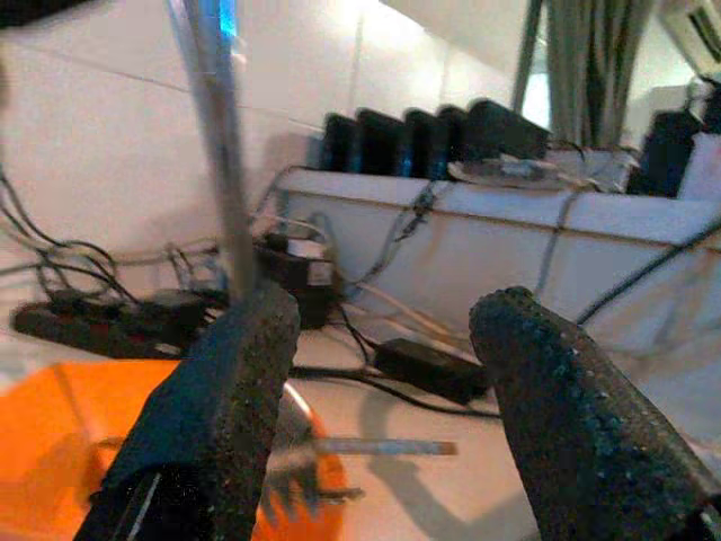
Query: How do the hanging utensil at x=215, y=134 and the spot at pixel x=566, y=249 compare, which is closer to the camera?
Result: The hanging utensil at x=215, y=134.
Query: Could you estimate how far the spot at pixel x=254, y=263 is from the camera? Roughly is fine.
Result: 13 cm.
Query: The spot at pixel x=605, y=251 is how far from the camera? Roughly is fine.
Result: 41 cm.
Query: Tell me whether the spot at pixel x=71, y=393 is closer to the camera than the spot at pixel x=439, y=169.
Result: Yes.
